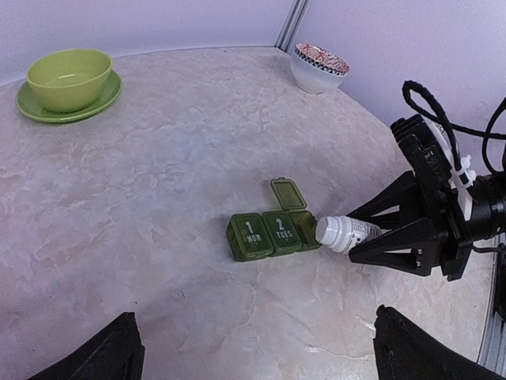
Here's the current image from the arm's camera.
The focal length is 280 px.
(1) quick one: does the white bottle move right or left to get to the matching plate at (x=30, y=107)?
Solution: Left
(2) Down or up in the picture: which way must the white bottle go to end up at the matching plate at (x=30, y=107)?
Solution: Up
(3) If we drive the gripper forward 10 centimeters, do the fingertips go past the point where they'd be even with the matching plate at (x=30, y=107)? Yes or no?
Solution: No
